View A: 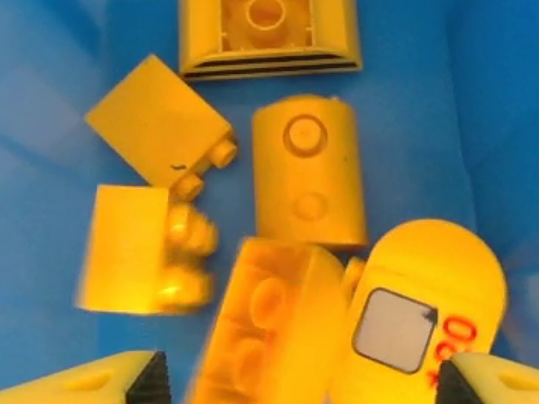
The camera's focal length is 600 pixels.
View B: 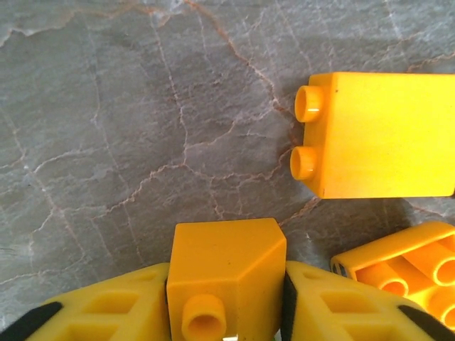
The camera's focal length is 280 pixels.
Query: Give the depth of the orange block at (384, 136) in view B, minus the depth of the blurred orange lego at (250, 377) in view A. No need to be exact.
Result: -7 cm
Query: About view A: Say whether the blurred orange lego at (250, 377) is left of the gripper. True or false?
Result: True
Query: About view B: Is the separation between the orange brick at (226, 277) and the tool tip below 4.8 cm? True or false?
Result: True
